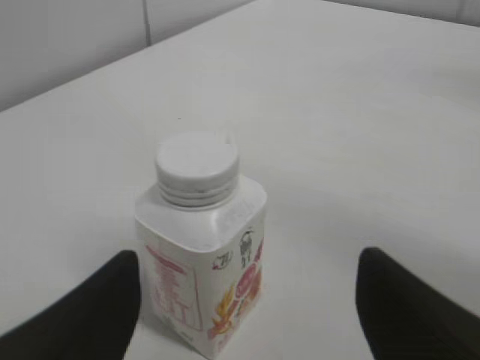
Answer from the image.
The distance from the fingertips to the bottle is 0.059 meters.
